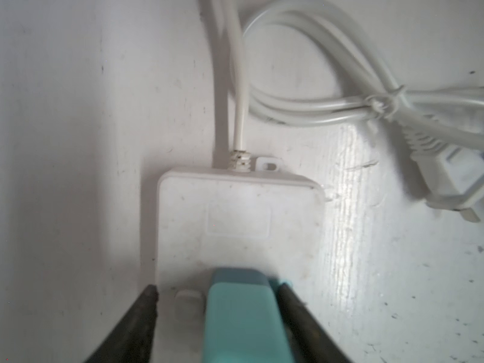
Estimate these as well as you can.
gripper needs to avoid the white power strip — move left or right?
left

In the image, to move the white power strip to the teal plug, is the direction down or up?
down

